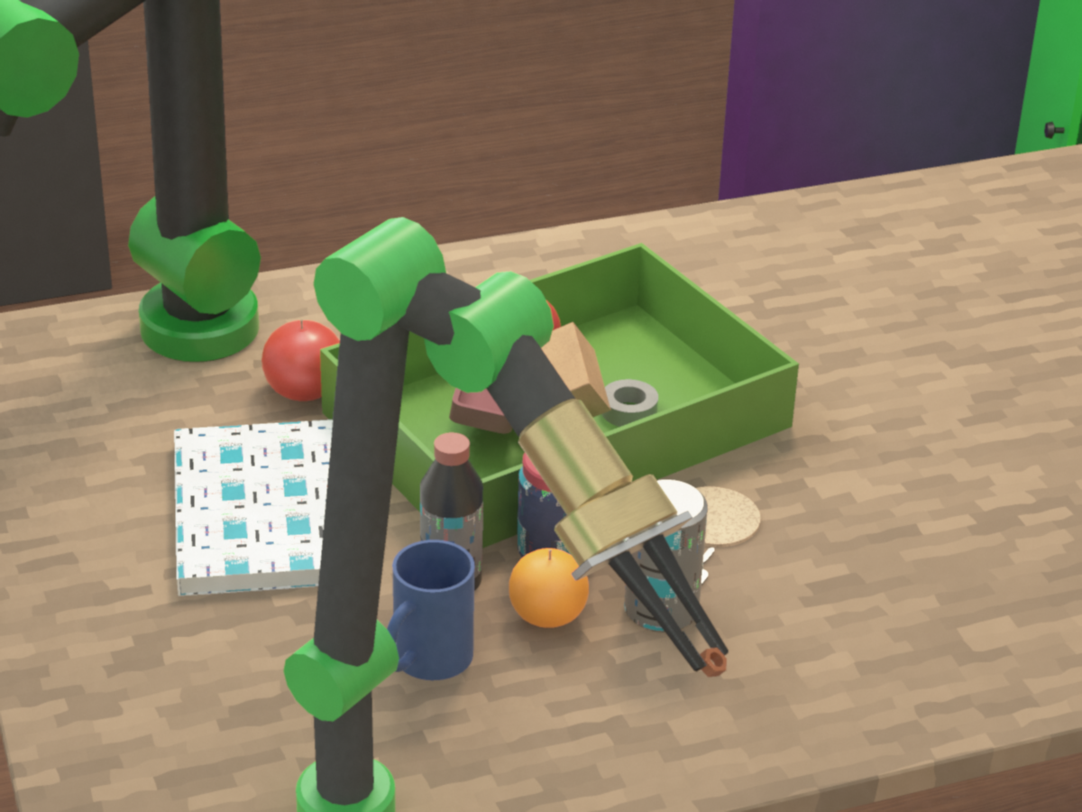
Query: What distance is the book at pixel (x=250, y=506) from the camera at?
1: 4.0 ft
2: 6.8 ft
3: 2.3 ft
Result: 2
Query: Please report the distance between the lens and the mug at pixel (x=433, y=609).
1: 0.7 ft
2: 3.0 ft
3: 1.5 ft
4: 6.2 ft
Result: 4
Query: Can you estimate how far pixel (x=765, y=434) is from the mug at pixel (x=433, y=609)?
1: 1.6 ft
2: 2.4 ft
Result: 1
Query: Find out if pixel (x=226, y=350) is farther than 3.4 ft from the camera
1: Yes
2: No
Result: 1
